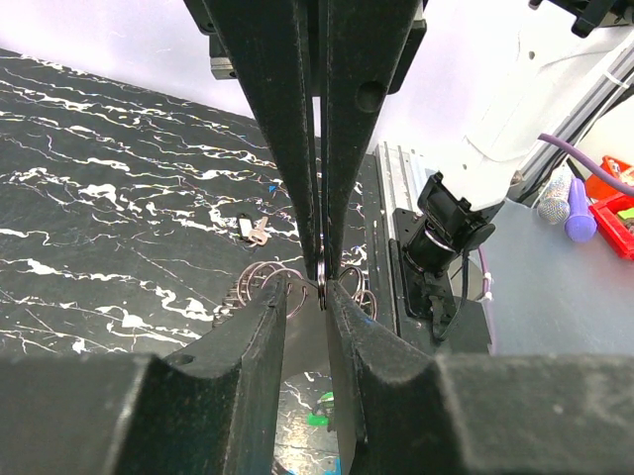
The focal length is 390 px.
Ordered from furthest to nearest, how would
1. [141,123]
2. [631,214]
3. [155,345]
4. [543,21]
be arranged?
1. [631,214]
2. [141,123]
3. [155,345]
4. [543,21]

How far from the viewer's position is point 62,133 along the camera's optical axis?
520 mm

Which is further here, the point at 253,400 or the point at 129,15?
the point at 129,15

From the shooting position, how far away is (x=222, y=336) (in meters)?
0.088

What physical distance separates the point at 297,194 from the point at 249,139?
535 mm

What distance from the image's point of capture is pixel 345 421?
0.315ft

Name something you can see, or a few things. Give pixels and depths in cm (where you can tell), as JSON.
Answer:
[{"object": "keyring", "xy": [322, 290]}, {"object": "small tag", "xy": [254, 231], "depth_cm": 49.9}]

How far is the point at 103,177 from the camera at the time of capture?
488 mm

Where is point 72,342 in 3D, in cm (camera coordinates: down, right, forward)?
(9.2, -21.3, 34.6)

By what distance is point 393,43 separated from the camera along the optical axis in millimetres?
94

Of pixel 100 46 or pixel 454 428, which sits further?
pixel 100 46

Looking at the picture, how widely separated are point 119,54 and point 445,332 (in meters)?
0.661

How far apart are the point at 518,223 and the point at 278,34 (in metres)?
0.727

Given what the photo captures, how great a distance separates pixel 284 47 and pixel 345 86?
0.019 m

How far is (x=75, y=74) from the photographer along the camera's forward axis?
2.022 feet

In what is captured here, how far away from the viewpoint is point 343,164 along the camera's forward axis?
0.123 metres

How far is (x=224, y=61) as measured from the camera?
15.5 cm

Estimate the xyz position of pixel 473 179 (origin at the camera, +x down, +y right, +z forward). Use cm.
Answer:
(-6.5, 17.4, 41.1)
